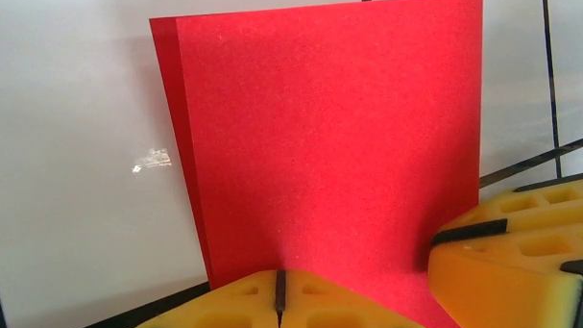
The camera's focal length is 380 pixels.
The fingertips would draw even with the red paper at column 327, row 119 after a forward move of 2.1cm.
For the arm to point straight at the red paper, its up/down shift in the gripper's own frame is 3.6cm up.
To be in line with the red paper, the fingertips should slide 1.2cm to the right.
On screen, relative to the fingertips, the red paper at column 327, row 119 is higher.
